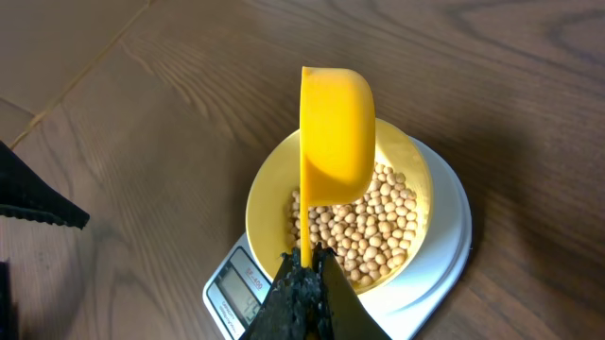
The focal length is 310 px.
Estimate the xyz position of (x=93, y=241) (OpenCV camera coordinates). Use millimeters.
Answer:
(-279, 99, 411)

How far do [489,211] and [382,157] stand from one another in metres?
0.087

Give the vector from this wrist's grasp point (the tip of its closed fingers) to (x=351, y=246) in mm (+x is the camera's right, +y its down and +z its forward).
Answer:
(34, 17, 105)

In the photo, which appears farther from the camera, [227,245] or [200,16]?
[200,16]

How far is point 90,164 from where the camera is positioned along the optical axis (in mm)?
512

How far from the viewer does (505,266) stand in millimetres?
199

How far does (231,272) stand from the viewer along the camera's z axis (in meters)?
0.269

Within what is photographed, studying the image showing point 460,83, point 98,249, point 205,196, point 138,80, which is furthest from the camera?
point 138,80

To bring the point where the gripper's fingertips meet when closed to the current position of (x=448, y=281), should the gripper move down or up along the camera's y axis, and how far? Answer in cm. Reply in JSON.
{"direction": "down", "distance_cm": 3.6}

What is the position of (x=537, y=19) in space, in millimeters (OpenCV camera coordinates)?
(211, -132, 269)

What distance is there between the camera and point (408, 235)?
0.627 feet

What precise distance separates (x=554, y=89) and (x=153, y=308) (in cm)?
41.3

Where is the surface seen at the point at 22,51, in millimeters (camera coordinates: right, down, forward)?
(-589, -248, 646)

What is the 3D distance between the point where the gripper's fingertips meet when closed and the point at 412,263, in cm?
12.0

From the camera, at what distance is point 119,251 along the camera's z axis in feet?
1.243

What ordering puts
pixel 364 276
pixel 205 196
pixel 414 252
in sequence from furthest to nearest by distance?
pixel 205 196 > pixel 364 276 > pixel 414 252

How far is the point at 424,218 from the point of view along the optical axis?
160 mm

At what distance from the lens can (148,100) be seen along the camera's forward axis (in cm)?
52.0

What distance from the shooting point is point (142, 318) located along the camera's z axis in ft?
1.034

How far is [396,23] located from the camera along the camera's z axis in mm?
344

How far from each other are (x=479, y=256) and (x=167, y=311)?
28.5 cm

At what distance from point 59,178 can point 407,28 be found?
0.608m

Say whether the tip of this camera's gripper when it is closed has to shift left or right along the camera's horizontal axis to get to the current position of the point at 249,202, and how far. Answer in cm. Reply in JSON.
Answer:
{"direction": "left", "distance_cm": 3.4}

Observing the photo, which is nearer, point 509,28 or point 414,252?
point 414,252

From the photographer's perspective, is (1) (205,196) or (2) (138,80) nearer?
(1) (205,196)

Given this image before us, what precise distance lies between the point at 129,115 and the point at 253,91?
0.866 feet

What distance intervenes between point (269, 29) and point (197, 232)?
1.011 feet
